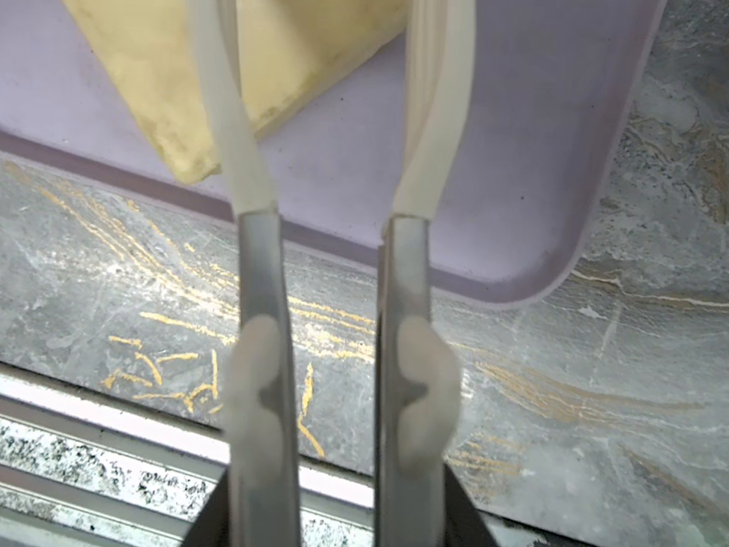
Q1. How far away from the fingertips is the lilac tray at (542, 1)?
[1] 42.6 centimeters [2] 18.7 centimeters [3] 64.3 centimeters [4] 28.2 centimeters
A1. 2

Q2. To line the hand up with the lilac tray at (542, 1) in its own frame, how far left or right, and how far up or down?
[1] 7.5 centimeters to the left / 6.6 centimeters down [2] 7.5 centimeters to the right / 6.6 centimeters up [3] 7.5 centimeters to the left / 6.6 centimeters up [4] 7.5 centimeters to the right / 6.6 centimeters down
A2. 2

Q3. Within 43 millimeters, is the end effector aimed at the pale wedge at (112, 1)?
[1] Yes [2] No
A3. 2

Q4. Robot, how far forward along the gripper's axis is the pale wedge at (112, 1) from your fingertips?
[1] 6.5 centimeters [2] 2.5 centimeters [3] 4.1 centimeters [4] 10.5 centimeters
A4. 4

